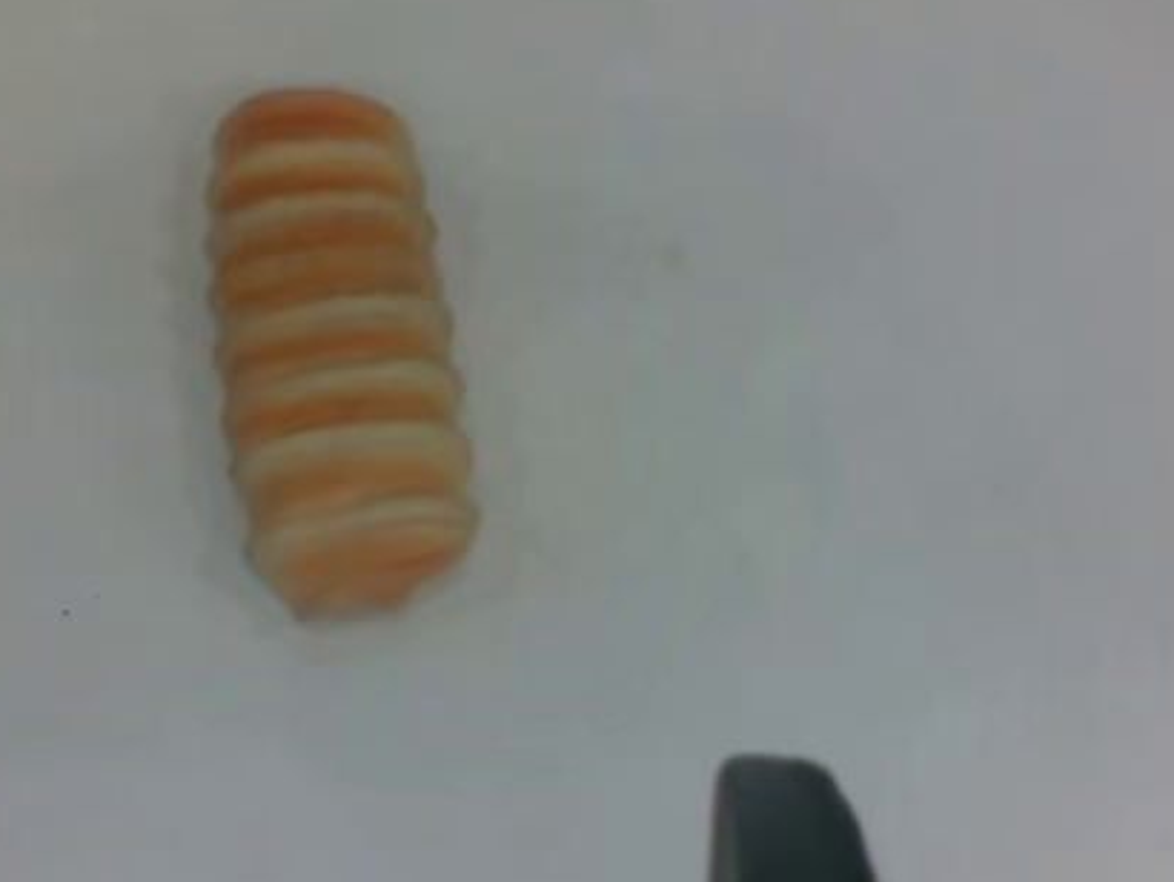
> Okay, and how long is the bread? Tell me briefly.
In real life, the bread is about 14.2 centimeters long.
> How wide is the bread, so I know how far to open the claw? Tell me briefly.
The physical width of the bread comes out to 6.2 centimeters.
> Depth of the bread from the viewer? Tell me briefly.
The range from the camera to the bread is 44.2 centimeters.
